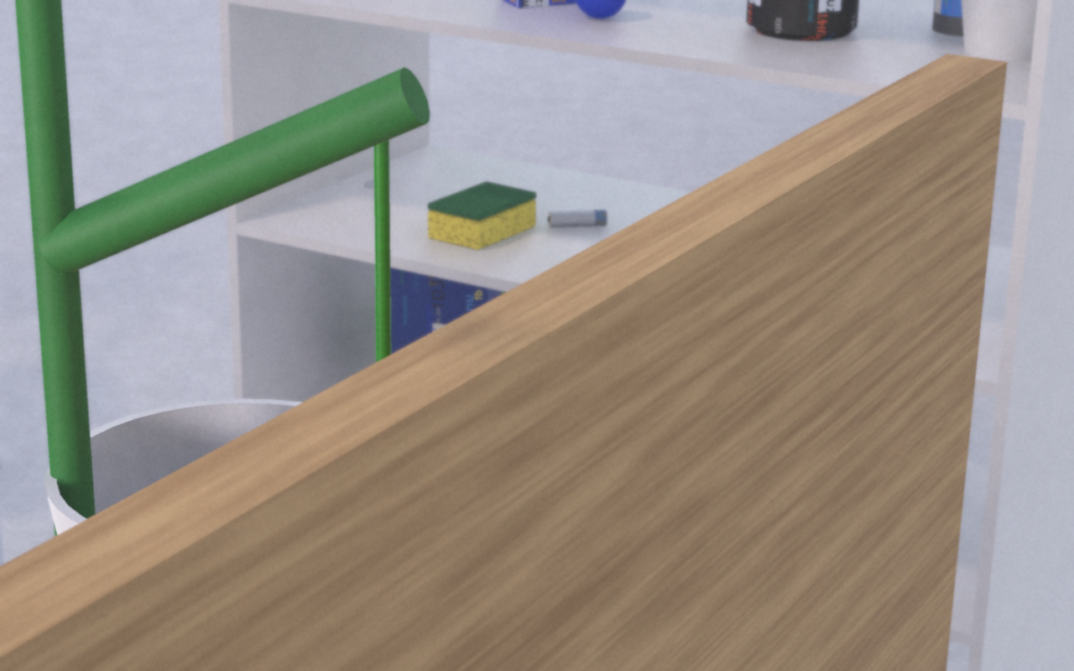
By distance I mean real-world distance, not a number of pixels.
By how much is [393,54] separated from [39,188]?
4.819 ft

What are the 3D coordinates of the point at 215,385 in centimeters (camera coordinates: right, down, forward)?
(-47.9, 7.4, 305.1)

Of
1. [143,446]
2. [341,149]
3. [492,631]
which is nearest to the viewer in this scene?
[492,631]

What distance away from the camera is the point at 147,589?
31.6cm

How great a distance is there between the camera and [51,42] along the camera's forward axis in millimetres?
473

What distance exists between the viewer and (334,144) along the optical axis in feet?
1.52

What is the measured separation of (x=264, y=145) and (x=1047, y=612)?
1.34 metres

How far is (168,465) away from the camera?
0.56 meters

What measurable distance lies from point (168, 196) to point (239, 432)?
0.10m

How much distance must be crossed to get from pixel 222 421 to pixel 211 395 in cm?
248.7

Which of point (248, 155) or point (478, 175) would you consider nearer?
point (248, 155)

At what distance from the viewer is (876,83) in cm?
143.7

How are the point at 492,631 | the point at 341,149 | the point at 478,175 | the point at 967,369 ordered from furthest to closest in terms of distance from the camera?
the point at 478,175 → the point at 967,369 → the point at 341,149 → the point at 492,631

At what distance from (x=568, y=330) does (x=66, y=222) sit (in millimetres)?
137

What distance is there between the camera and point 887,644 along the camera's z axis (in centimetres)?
66.0

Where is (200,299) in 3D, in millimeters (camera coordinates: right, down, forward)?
(-559, -59, 3399)

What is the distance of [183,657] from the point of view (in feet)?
1.08

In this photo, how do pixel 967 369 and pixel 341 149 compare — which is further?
pixel 967 369

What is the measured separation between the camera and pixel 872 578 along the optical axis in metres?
0.63

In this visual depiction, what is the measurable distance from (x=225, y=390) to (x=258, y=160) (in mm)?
2598

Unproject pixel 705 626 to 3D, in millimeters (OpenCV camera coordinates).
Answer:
(43, 74, 520)

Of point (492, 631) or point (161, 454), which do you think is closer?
point (492, 631)

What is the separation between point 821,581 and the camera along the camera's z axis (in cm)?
59.1
